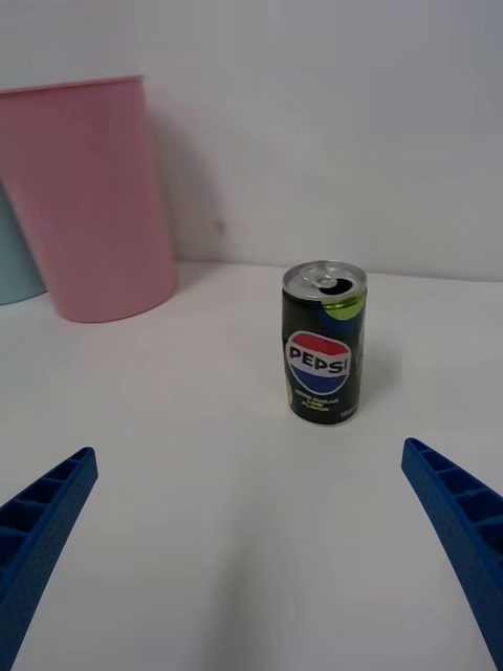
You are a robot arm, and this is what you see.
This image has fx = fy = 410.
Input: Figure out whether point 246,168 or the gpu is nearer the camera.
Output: I'd need a view that shows the gpu, and this one doesn't.
Input: Length of the straight line joining point 90,526 and point 332,106 in centimetres? Roughly is fine.
Output: 42 cm.
Input: Depth reading at point 85,369 in centimetres? Roughly is fine.
Output: 37 cm.
